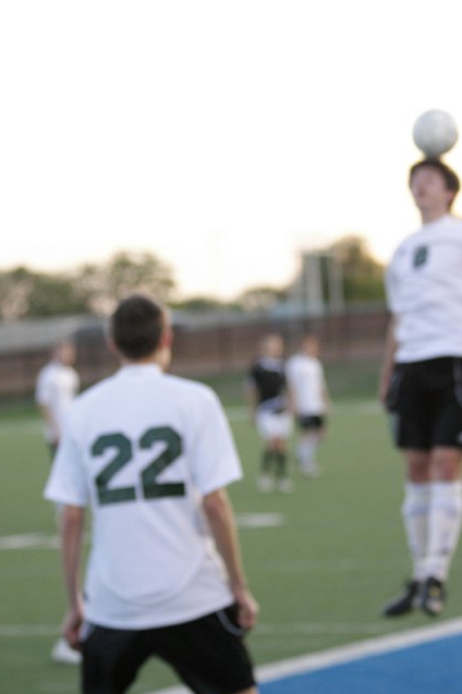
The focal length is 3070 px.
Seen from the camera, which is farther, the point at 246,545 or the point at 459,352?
the point at 246,545

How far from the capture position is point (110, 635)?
10444mm

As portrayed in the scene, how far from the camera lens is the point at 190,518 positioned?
1050 centimetres

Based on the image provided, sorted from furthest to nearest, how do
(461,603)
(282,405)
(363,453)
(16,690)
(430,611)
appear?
(363,453), (282,405), (461,603), (16,690), (430,611)

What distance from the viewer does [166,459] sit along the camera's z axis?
34.0 feet

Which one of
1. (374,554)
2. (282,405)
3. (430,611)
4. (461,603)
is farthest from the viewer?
(282,405)

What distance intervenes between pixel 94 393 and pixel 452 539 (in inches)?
127

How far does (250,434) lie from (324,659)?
163 ft

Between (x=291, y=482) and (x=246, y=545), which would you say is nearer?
(x=246, y=545)

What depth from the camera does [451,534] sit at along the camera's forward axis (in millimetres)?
13373

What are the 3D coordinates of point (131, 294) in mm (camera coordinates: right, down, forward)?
(-355, -186, 10946)

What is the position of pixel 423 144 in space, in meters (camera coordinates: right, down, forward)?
(0.79, -0.83, 12.63)

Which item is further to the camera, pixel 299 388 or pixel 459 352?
pixel 299 388

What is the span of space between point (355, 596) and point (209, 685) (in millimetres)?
13115

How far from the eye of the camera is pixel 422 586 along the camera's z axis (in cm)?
1302

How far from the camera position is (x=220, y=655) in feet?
34.4

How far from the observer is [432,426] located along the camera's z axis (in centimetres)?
1362

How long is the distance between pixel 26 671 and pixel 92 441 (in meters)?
8.55

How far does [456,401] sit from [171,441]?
3.15m

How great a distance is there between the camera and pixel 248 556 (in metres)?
28.8

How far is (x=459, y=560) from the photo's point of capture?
90.5ft

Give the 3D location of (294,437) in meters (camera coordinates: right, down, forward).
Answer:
(1.35, 1.92, 65.25)

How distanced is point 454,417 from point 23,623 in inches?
376
